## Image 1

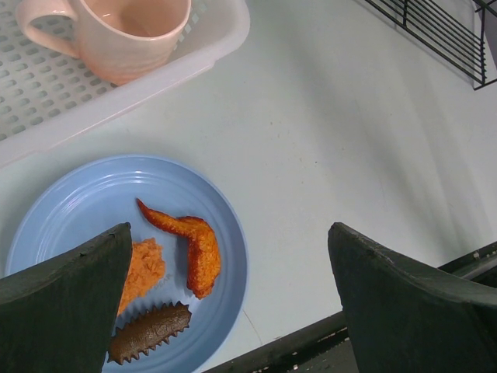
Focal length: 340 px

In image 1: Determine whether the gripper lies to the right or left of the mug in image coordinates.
right

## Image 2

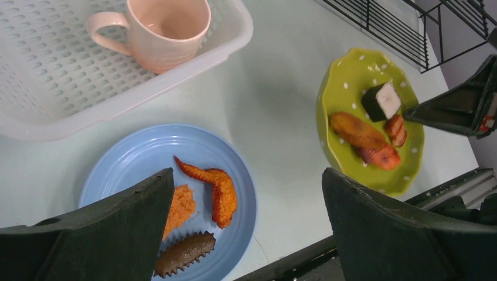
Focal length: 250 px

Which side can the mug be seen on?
left

